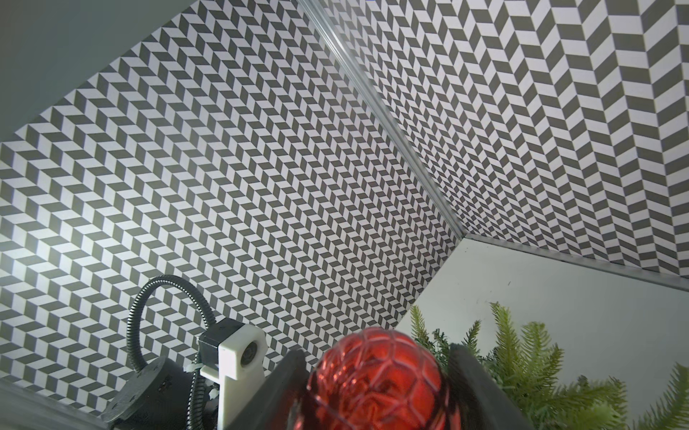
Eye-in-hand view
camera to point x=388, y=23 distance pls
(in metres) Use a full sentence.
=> Point x=388, y=23 sits 0.493 m from the camera.
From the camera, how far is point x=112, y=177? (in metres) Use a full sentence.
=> The distance between the lens and point x=112, y=177 is 0.530 m.
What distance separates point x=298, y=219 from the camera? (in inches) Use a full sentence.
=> The camera is separated from point x=298, y=219 by 27.3 in.
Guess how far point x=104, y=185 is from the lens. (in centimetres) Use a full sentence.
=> Measured from the camera, point x=104, y=185 is 52.7 cm away.
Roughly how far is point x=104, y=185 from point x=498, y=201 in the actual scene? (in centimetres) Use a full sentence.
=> The vector from point x=104, y=185 to point x=498, y=201 has a length of 92.1 cm.
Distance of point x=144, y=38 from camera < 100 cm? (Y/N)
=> Y
